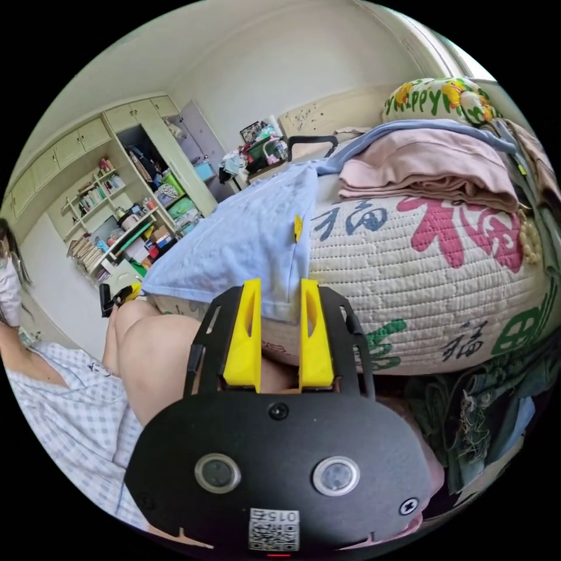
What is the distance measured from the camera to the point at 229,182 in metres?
1.997

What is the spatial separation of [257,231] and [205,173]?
2.983m

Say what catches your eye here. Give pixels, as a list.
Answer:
- small yellow tag (297, 227)
- folded pink garment (432, 169)

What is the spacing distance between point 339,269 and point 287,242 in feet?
0.223

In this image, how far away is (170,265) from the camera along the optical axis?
1.162 ft

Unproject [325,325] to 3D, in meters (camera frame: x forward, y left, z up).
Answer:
(0.080, -0.023, -0.022)

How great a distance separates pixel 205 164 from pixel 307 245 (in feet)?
10.210

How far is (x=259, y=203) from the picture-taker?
36.1 centimetres

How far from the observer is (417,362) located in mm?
139

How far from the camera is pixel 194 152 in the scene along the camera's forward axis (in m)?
2.079

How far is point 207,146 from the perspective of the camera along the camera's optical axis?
201.2 centimetres

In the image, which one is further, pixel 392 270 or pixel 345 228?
pixel 345 228

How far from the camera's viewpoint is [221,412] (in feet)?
0.137

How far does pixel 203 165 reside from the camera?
2.185m

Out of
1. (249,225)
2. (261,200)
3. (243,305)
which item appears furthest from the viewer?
(261,200)

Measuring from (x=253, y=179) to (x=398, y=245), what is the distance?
2.139m

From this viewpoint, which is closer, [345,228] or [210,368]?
[210,368]

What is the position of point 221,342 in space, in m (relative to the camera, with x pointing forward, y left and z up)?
(0.072, 0.028, -0.028)
